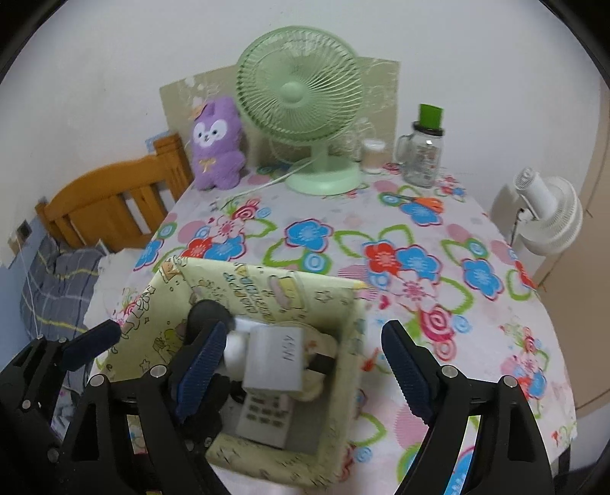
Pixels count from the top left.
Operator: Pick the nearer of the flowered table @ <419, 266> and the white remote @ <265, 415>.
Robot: The white remote.
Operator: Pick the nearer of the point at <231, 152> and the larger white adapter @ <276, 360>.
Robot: The larger white adapter @ <276, 360>.
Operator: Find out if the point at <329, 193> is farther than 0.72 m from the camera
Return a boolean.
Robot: False
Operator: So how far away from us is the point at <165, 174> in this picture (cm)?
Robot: 53.6 cm.
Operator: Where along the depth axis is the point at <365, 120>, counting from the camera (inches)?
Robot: 19.3 in.
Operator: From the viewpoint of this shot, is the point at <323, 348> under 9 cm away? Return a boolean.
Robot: False
